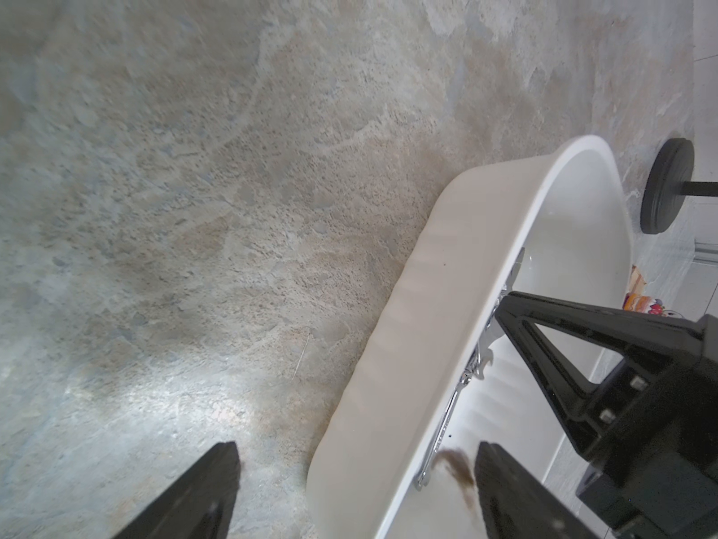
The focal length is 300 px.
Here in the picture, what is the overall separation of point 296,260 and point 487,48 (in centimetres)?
15.6

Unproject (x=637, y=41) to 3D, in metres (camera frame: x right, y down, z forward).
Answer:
(0.244, -0.186, 0.269)

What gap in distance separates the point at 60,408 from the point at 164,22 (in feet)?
0.409

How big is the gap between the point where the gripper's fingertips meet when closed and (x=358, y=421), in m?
0.051

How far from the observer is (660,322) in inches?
5.36

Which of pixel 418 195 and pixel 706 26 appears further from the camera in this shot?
pixel 706 26

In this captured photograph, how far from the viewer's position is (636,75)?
0.283 meters

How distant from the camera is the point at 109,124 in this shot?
0.312 ft

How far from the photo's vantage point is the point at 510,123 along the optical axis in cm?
20.0

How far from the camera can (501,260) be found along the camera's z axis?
115 millimetres

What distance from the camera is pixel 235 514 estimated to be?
0.486 feet

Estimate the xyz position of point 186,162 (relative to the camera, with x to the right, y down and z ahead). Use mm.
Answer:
(-61, -35, 108)

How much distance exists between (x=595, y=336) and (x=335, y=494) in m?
0.140

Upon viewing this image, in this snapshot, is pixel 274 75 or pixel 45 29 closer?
pixel 45 29

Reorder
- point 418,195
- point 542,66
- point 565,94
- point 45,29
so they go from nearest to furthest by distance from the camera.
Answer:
1. point 45,29
2. point 418,195
3. point 542,66
4. point 565,94

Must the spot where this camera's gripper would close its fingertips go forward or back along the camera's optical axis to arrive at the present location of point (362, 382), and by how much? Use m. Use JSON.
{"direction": "forward", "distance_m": 0.061}

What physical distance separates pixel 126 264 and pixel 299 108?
0.084m

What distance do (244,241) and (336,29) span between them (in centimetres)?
9.0

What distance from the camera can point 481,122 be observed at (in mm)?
184

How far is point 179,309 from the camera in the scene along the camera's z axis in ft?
0.381

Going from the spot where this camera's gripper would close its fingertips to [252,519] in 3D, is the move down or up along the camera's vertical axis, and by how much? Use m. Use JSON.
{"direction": "down", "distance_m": 0.069}

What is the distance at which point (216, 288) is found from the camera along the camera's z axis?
0.399 ft

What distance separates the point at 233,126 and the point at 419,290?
0.338ft

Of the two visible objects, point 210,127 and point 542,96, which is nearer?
point 210,127

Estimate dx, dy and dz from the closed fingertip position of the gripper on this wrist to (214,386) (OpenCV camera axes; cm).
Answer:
(-6.3, -0.6, 3.6)

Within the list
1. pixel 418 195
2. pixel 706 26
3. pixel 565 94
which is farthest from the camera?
pixel 706 26

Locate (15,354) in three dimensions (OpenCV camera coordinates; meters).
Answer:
(-0.107, 0.025, 0.093)
